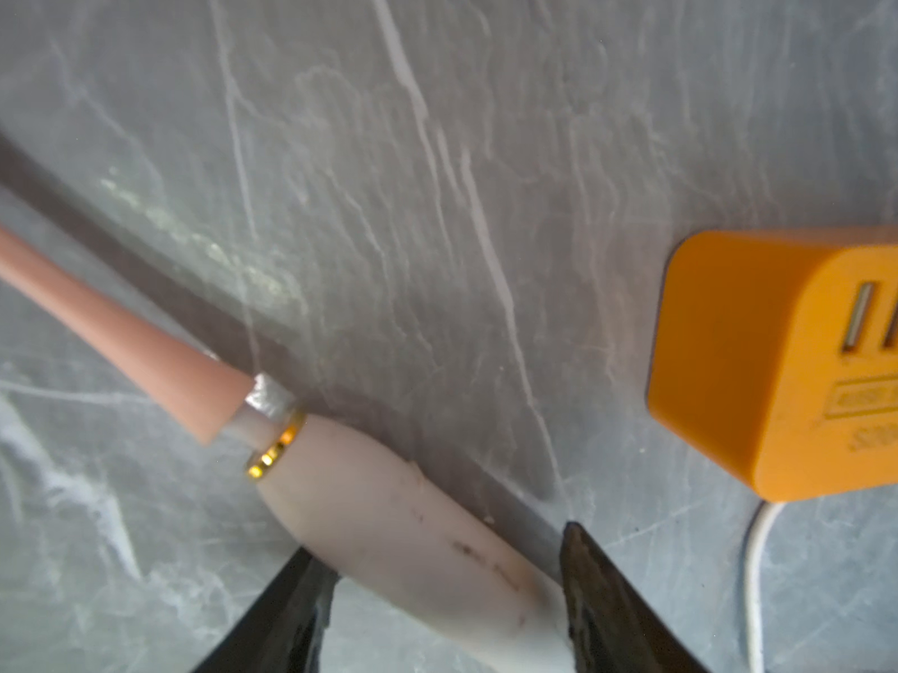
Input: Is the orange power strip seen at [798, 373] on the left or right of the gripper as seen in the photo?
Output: Right
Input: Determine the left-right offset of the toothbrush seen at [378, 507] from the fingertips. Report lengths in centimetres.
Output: Left: 1.4 cm
